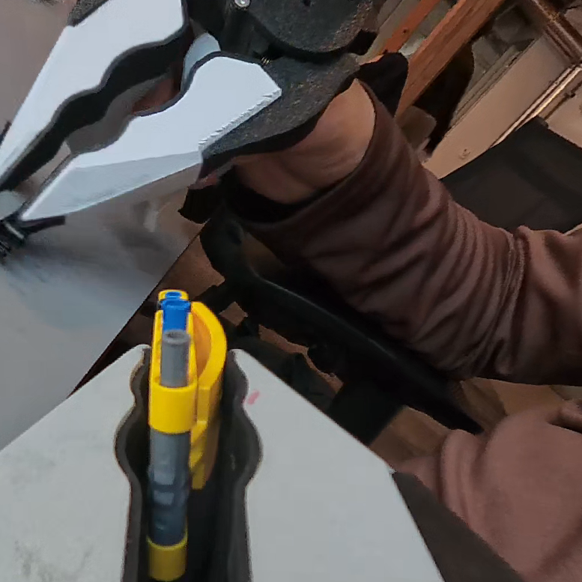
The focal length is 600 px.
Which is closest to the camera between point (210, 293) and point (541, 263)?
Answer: point (210, 293)
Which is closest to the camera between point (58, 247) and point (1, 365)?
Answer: point (1, 365)
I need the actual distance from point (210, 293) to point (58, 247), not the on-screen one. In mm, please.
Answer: 190 mm
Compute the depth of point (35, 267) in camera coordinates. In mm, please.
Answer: 200 mm
